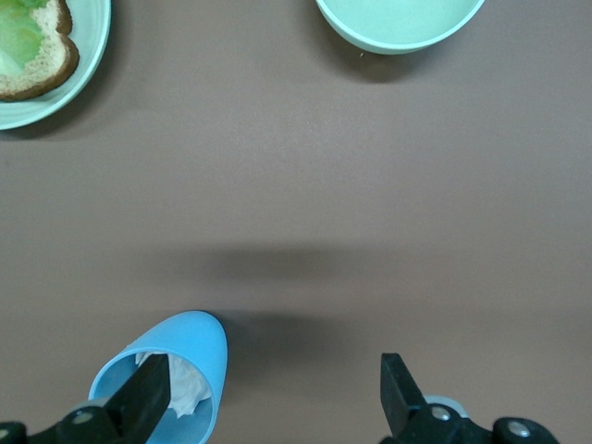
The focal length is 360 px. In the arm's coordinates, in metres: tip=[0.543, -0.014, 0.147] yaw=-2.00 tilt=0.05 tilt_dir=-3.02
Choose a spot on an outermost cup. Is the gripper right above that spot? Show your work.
Outermost cup: pixel (191, 335)
Where the gripper would land: (282, 273)
Gap right in the picture ~ -0.065 m
Gap up in the picture ~ -0.028 m
Picture right, in the arm's axes = (cos(yaw), sin(yaw)) = (cos(-2.00), sin(-2.00)) = (-0.416, -0.909)
Picture up, in the arm's axes = (-sin(yaw), cos(yaw)) = (0.909, -0.416)
Move = gap right * picture right + gap up * picture up = -0.065 * (-0.416, -0.909) + (-0.028) * (0.909, -0.416) = (0.002, 0.071) m
Target = tip + move = (0.543, -0.014) + (0.002, 0.071) = (0.545, 0.057) m
Distance to move = sqrt(0.002**2 + 0.071**2) = 0.071 m
Lined up (within 0.02 m)? 0.071 >= 0.02, so no
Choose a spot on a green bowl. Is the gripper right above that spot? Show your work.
Green bowl: pixel (381, 27)
Where the gripper would land: (282, 273)
Gap right in the picture ~ 0.083 m
Gap up in the picture ~ 0.202 m
Picture right, in the arm's axes = (cos(yaw), sin(yaw)) = (cos(-2.00), sin(-2.00)) = (-0.416, -0.909)
Picture up, in the arm's axes = (-sin(yaw), cos(yaw)) = (0.909, -0.416)
Move = gap right * picture right + gap up * picture up = 0.083 * (-0.416, -0.909) + 0.202 * (0.909, -0.416) = (0.149, -0.159) m
Target = tip + move = (0.543, -0.014) + (0.149, -0.159) = (0.692, -0.173) m
Distance to move = sqrt(0.149**2 + (-0.159)**2) = 0.218 m
Lined up (within 0.02 m)? 0.218 >= 0.02, so no
